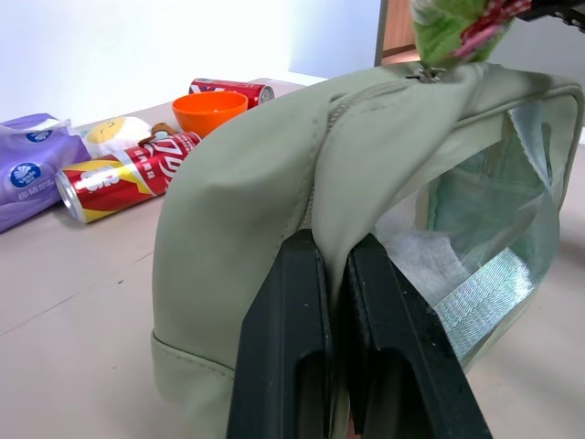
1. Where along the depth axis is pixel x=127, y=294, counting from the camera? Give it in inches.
Roughly 10.4 in
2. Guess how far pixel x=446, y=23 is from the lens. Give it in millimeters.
Roughly 133 mm
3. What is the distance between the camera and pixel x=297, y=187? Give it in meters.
Roughly 0.097 m
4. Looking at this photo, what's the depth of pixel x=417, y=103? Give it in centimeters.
Roughly 10.5 cm
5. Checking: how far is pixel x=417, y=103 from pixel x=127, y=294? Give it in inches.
Roughly 9.5 in
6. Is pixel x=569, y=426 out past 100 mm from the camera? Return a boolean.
True
